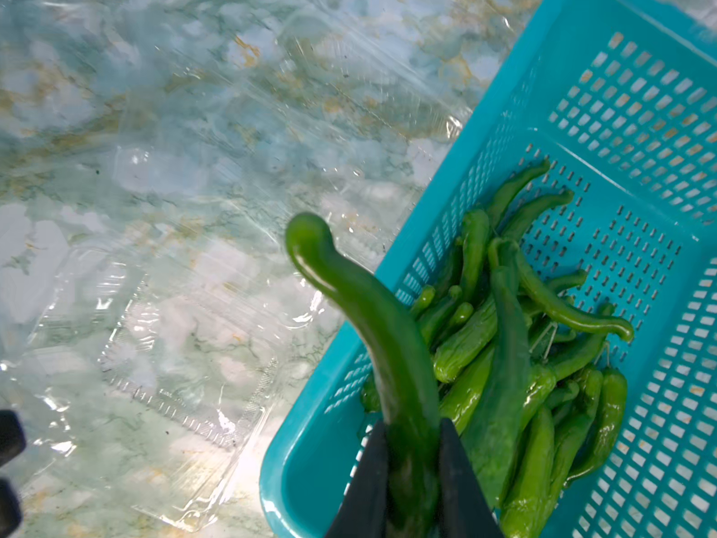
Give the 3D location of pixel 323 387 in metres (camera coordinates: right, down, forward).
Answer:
(-0.017, 0.058, 0.165)

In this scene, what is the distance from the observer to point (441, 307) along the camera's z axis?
0.207 meters

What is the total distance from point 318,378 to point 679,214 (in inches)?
13.09

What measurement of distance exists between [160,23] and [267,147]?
0.143 meters

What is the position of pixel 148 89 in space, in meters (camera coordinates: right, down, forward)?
(-0.181, -0.147, 0.292)

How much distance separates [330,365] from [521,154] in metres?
0.237

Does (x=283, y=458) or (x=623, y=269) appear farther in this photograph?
(x=623, y=269)

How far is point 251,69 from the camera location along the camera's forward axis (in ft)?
0.935

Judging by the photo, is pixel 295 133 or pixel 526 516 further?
pixel 295 133

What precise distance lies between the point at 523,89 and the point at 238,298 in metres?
0.262

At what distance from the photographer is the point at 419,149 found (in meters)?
0.267

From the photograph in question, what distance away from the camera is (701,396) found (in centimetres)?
19.1

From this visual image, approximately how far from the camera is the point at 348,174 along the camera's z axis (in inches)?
10.67

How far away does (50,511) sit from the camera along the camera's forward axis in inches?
10.74

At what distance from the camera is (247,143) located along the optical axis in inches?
11.05

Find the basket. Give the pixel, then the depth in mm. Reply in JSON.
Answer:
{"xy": [685, 138], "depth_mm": 189}

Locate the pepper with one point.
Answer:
(375, 327)

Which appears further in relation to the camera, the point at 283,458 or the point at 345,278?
the point at 283,458

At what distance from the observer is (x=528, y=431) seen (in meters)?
0.189
